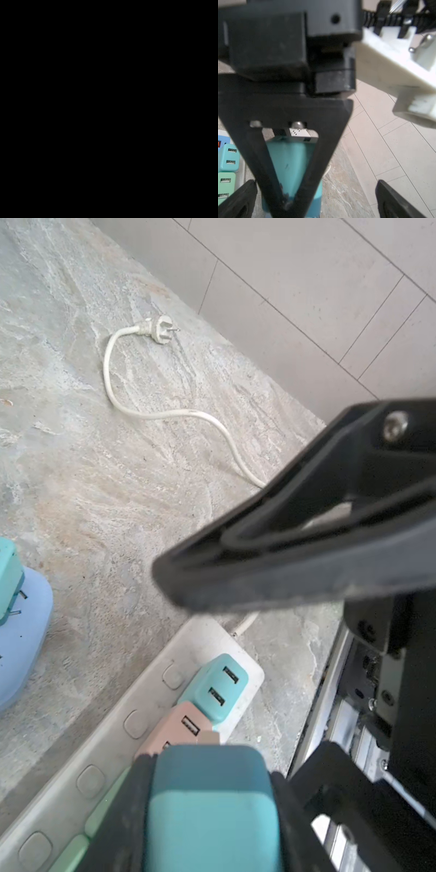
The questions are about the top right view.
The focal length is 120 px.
The gripper must shift which way to line up with the seated plugs at column 225, row 160, left or right?
=> Left
how far do I still have to push forward to be even with the seated plugs at column 225, row 160
=> 7.7 centimetres
